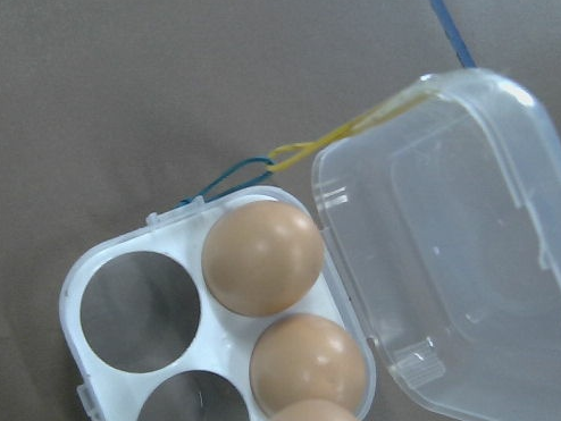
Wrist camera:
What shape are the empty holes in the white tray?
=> The empty holes are round.
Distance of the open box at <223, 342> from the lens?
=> Around 20.6 centimetres
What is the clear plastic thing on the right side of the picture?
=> It is the see-through lid of the container, swung open.
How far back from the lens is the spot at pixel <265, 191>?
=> Around 22.6 centimetres
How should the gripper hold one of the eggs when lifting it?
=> It should grip the egg gently around its sides, because the shell can crack easily.
